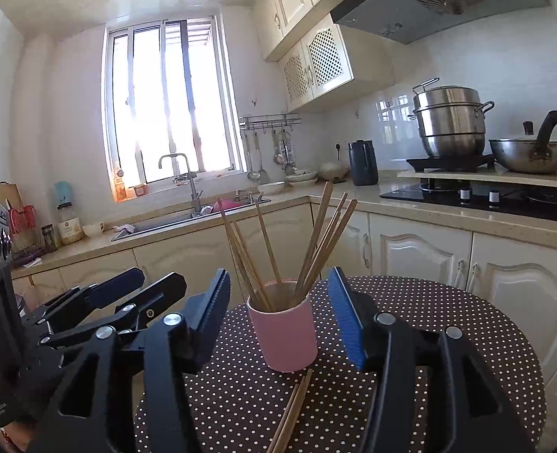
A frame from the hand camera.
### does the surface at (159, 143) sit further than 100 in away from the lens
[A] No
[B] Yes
[A]

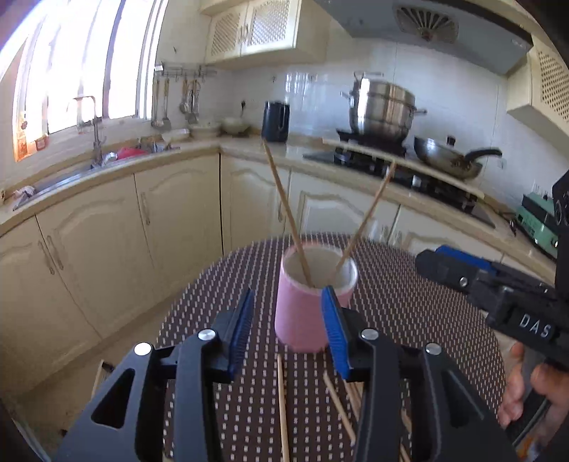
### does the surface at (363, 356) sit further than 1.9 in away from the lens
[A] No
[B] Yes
[B]

